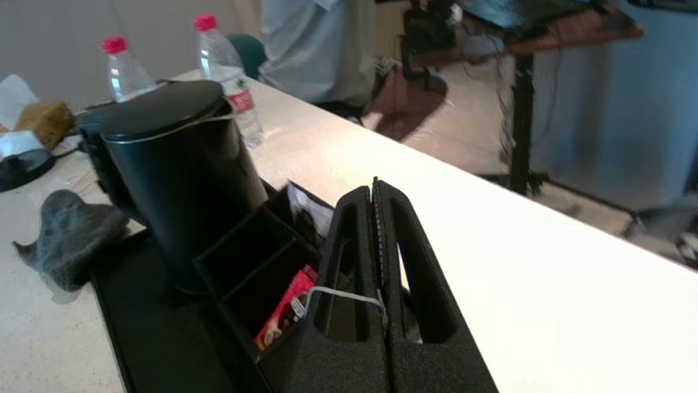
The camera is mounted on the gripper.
Q: In terms of depth, which comes first from the camera: point <44, 339> or point <587, 51>?
A: I'd say point <44, 339>.
Q: Is the camera more than 2000 millimetres away from point <431, 103>? (Y/N)
A: N
Q: I'd like the distance from the camera to point <109, 366>.
A: Roughly 412 millimetres.
Q: Give the 3D distance separating point <678, 343> and point <431, 103>.
A: Close to 1207 millimetres.
Q: Say which is nearer to the lens: point <678, 343> or point <442, 177>.
A: Point <678, 343>, I think.
Q: camera to point <331, 81> distance pls
A: Around 1247 millimetres.
